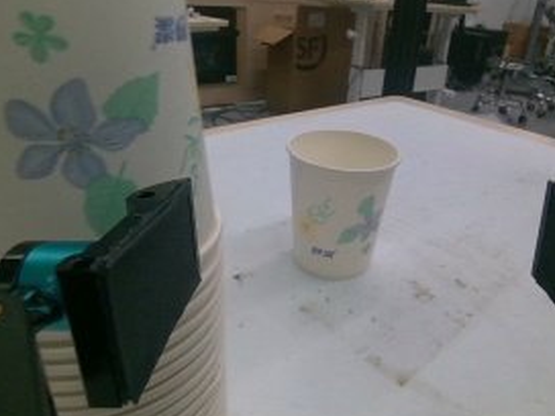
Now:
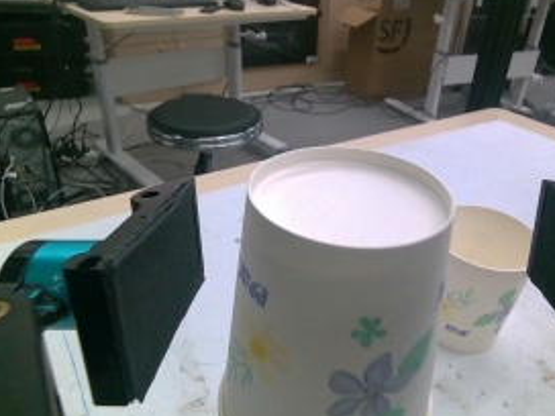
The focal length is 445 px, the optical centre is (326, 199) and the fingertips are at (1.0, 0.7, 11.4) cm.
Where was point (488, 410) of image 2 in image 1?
[354, 326]
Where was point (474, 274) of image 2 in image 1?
[326, 179]
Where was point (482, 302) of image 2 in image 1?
[341, 214]
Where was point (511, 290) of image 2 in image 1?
[369, 197]
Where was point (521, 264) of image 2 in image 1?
[374, 166]
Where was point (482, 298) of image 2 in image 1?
[340, 208]
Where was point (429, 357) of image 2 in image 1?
[164, 120]
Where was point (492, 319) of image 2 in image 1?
[356, 234]
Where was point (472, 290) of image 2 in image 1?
[329, 200]
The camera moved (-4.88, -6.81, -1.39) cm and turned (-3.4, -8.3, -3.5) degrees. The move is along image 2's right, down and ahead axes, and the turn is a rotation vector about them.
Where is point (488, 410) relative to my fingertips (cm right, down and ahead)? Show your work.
Same point in image 1: (354, 326)
Lens distortion: small
Corrected for the turn = (354, 326) rotated by (3.4, 8.3, 3.5) degrees = (412, 303)
Shift in y = 303 - 410 = -107 px
Pixels from centre = 303 - 199 = 104 px
Depth = (focal length × move down - pixels from centre × move ahead) / shift = (445 × (-6.81) - 104 × (-1.39)) / (-107) = (-3030.45 - (-144.56)) / (-107) = -2885.89 / (-107) = 27.0 cm
Right of the camera ≈ 9.9 cm
Down from the camera ≈ 12.9 cm
Offset = (right, down, depth) - fingertips = (9.9, 12.9, 27.0) - (1.0, 0.7, 11.4) = (8.9, 12.2, 15.6) cm
If I closed now, would that point be between the fingertips? no
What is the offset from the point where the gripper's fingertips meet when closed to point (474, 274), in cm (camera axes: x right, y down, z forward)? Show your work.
Same point in image 1: (326, 179)
Lens distortion: small
Corrected for the turn = (326, 179) rotated by (3.4, 8.3, 3.5) degrees = (393, 154)
Shift in y = 154 - 274 = -120 px
Pixels from centre = 154 - 199 = -45 px
Depth = (focal length × move down - pixels from centre × move ahead) / shift = (445 × (-6.81) - (-45) × (-1.39)) / (-120) = (-3030.45 - 62.55) / (-120) = -3093 / (-120) = 25.8 cm
Right of the camera = (x - centre x) × depth / focal length = (474 - 326) × 25.8 / 445 = 8.6 cm
Down from the camera = (y - centre y) × depth / focal length = (274 - 199) × 25.8 / 445 = 4.3 cm
Offset = (right, down, depth) - fingertips = (8.6, 4.3, 25.8) - (1.0, 0.7, 11.4) = (7.6, 3.6, 14.4) cm
If I closed now, would that point be between the fingertips? no
